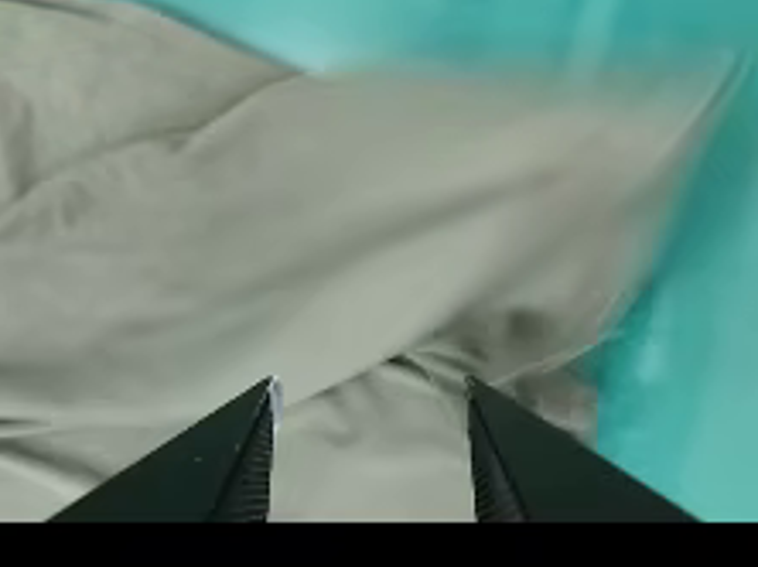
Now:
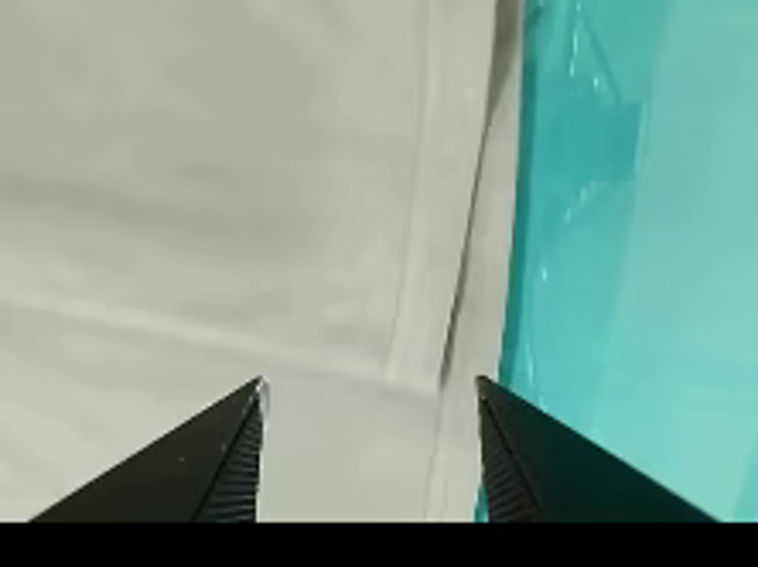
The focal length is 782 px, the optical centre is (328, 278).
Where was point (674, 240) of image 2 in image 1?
out of view
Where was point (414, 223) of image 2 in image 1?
hidden
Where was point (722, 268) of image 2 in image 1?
out of view
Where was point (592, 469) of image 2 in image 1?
on the gripper
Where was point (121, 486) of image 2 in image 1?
on the gripper
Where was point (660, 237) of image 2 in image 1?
out of view
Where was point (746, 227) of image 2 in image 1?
out of view
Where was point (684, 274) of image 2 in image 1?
out of view
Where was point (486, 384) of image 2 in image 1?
on the gripper
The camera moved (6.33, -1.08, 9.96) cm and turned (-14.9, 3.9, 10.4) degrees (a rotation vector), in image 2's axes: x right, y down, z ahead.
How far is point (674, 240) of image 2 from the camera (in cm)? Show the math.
Same point in image 1: out of view, so can't triangulate
Depth by eye ≈ 25.8 cm
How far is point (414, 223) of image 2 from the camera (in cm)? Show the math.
Same point in image 1: hidden, so can't triangulate
Depth by eye ≈ 26.8 cm
